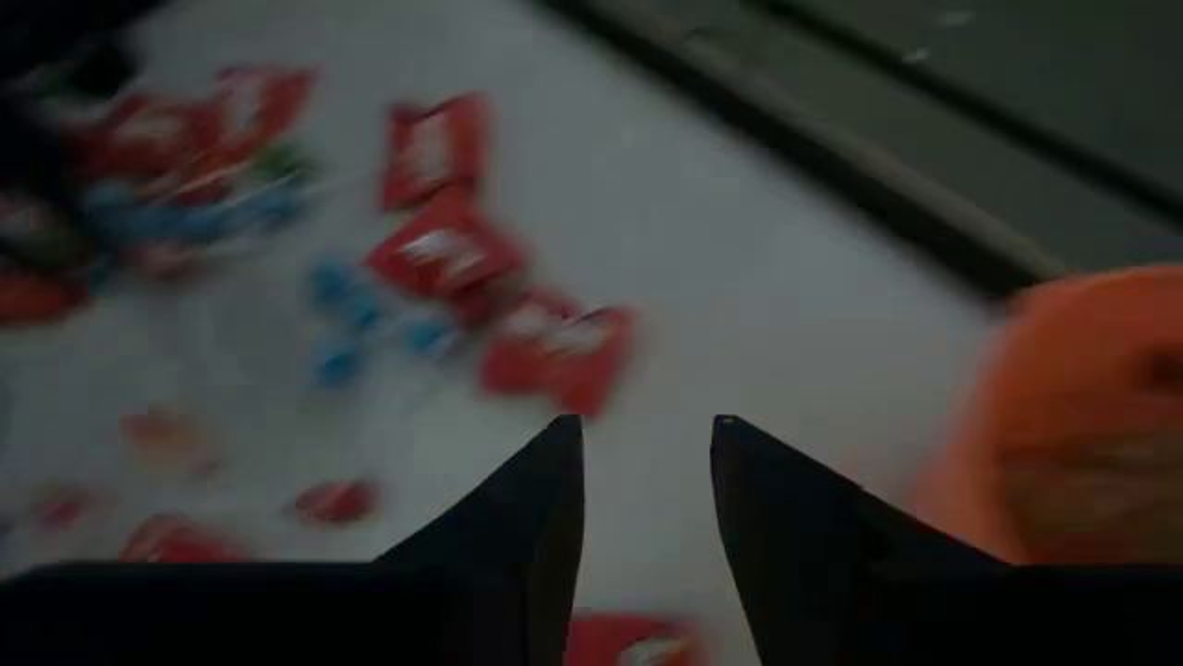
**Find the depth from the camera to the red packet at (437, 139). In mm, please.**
390

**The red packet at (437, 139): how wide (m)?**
0.065

